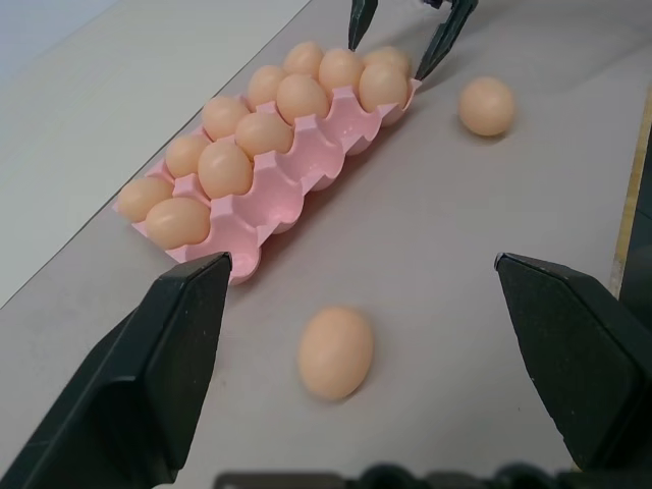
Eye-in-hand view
[request] Tell me the distance from the camera to the point at (254, 408).
(1) 12.8 cm
(2) 21.6 cm
[reply] 2
[request] What's the length of the vector from the point at (217, 227) to the point at (278, 381)?
(1) 17.6 cm
(2) 6.8 cm
(3) 28.3 cm
(4) 10.9 cm
[reply] 4
[request] If I'm looking through this camera, how far away is the point at (421, 363)?
(1) 12.4 cm
(2) 20.9 cm
[reply] 2
[request] Estimate the distance between the camera and the point at (14, 367).
(1) 27.2 cm
(2) 55.8 cm
[reply] 1
[request] Where along the depth axis is the point at (217, 227), counting from the camera?
(1) 47.5 cm
(2) 26.9 cm
[reply] 2
[request] Give me the difference in range between the point at (214, 165) and the point at (278, 381), the first being farther.
(1) 12.7 cm
(2) 8.5 cm
(3) 5.7 cm
(4) 3.8 cm
[reply] 3
